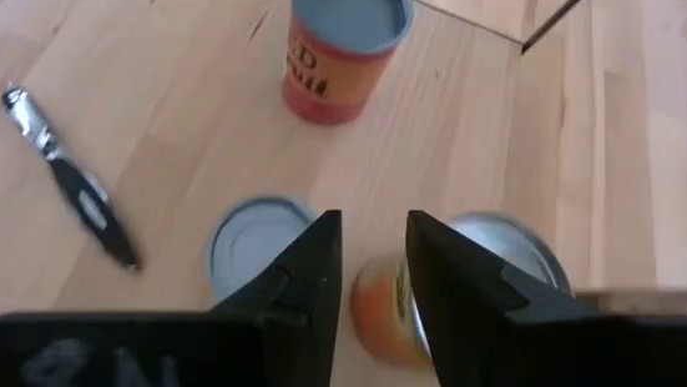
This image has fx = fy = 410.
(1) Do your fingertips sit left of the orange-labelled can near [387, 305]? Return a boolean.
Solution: true
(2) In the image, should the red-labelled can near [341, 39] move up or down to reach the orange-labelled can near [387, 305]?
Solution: down
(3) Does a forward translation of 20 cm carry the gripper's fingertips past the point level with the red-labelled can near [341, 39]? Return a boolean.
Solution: true
